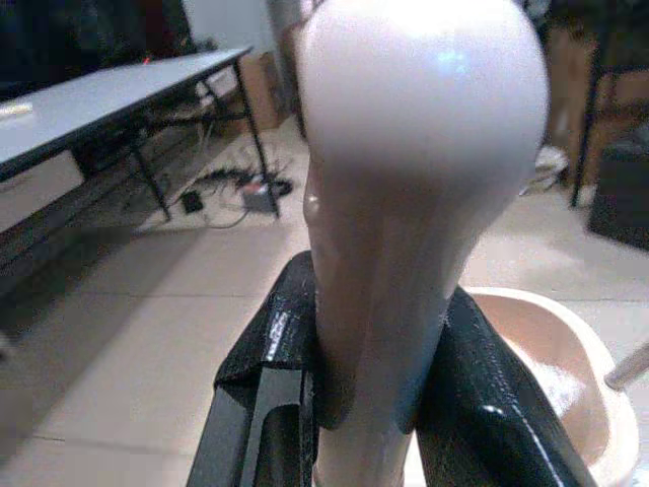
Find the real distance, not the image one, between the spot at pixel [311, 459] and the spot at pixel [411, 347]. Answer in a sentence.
The spot at pixel [311, 459] and the spot at pixel [411, 347] sit about 0.02 metres from each other.
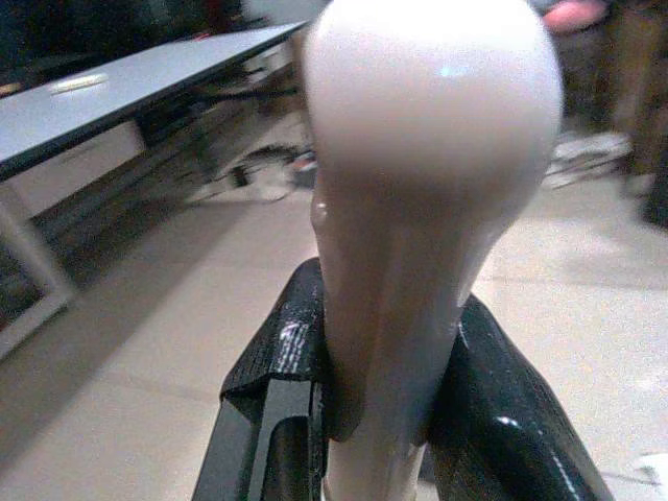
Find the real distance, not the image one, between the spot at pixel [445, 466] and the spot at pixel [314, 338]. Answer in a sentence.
The spot at pixel [445, 466] and the spot at pixel [314, 338] sit about 0.03 metres from each other.
